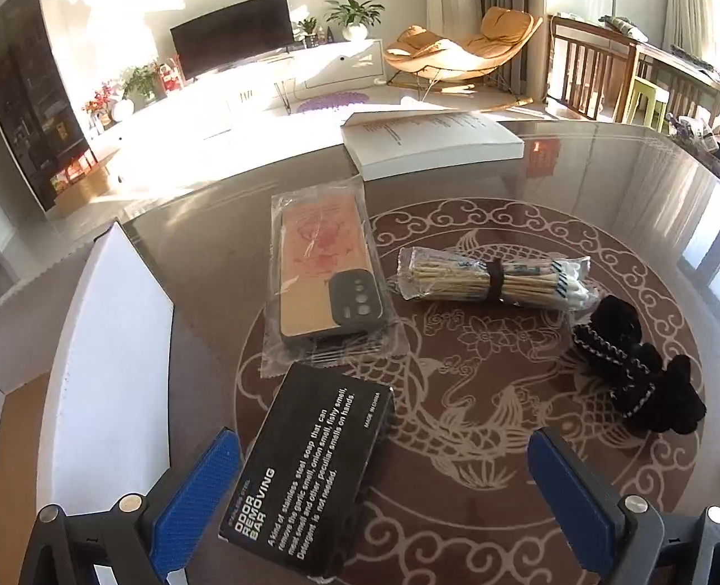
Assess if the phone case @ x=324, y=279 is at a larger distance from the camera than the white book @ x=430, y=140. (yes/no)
No

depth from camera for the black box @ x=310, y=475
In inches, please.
Approx. 5 in

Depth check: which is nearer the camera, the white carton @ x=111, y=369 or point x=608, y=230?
The white carton @ x=111, y=369

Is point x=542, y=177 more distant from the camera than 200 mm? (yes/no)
Yes

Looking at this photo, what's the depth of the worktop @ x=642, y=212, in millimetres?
Approx. 283 mm

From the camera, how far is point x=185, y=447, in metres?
Approx. 0.19 m

